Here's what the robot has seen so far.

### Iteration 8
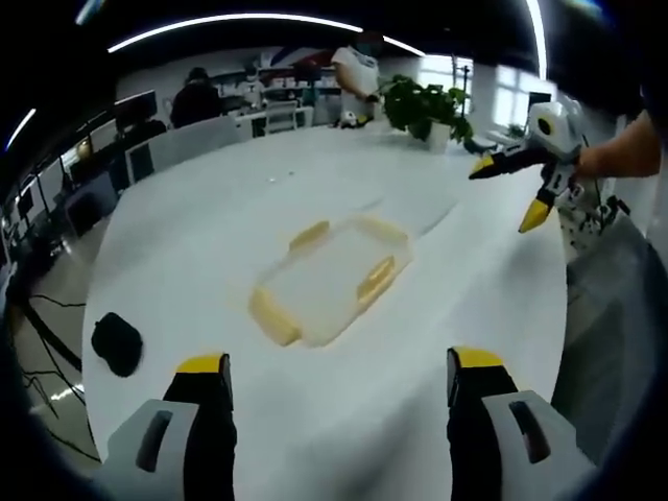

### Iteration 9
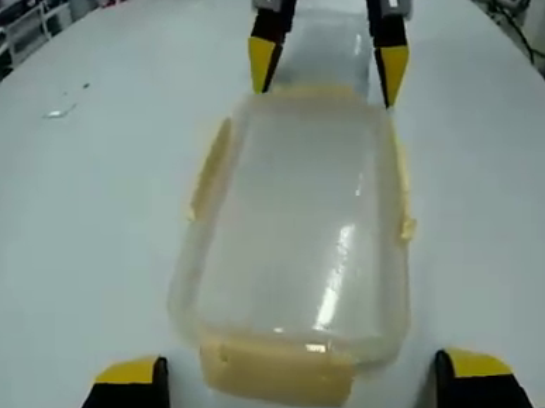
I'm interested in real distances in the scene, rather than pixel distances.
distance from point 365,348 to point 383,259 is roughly 0.046 m
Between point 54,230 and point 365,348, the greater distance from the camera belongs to point 54,230.
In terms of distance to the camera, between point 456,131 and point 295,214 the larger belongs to point 456,131.
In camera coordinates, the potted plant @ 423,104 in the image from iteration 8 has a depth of 0.583 m.
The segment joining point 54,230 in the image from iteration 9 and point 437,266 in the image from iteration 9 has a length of 0.247 m.
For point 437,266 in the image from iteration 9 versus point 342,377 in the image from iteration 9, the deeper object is point 437,266 in the image from iteration 9.
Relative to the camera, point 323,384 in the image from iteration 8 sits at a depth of 0.154 m.
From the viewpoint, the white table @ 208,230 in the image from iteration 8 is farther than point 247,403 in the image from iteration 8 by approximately 0.180 m.
